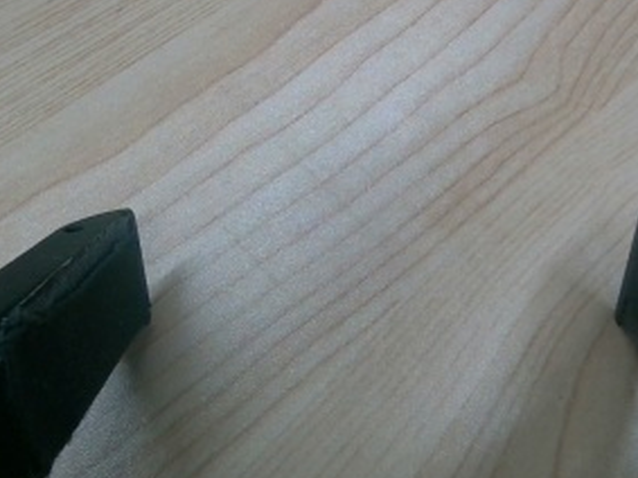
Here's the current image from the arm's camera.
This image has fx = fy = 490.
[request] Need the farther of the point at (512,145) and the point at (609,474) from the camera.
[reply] the point at (512,145)
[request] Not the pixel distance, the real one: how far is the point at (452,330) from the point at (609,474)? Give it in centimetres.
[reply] 3.8 cm
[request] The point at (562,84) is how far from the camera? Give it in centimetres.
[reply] 11.7 cm
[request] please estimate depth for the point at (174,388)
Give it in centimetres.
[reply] 9.5 cm
